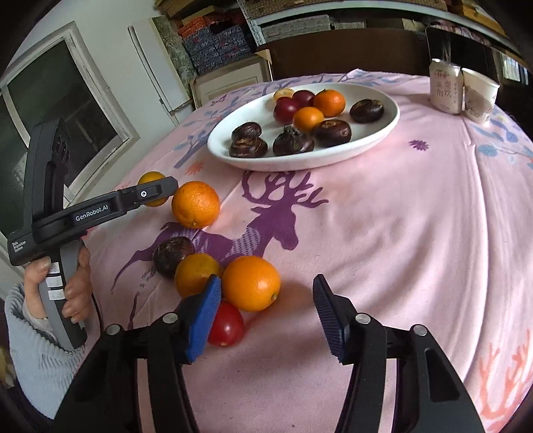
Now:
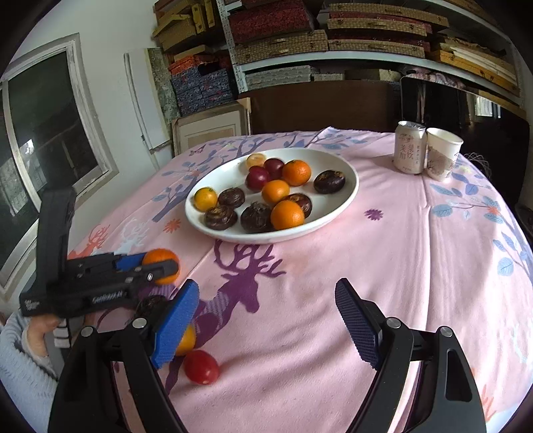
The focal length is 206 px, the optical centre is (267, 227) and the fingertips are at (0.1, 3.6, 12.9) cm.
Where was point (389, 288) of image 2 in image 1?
[448, 221]
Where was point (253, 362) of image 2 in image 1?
[290, 312]
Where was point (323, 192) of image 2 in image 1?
[361, 120]
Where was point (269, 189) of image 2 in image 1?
[302, 115]
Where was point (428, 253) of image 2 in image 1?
[481, 190]
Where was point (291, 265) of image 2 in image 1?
[333, 193]
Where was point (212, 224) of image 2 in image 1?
[239, 155]
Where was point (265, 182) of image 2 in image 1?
[296, 111]
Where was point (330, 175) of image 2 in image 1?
[368, 103]
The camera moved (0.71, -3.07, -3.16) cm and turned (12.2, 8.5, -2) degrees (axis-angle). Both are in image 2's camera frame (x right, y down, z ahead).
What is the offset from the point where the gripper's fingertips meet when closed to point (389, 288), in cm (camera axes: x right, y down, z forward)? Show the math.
Match in image 1: (448, 221)
Lens distortion: too large to triangulate
Depth: about 16.4 cm
Right of the camera: about 11.5 cm
Down from the camera: about 5.8 cm
Offset = (right, down, depth) - fingertips = (11.5, 5.8, 16.4) - (0.1, 3.6, 12.9) = (11.4, 2.2, 3.5) cm
Is that point where the fingertips would close? no
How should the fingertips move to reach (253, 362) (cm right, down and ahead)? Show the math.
Match in image 1: (290, 312)
Lens distortion: too large to triangulate
Depth: about 14.1 cm
Right of the camera: about -1.2 cm
Down from the camera: about 11.1 cm
Offset = (right, down, depth) - fingertips = (-1.2, 11.1, 14.1) - (0.1, 3.6, 12.9) = (-1.3, 7.5, 1.2) cm
Is that point where the fingertips would close? no
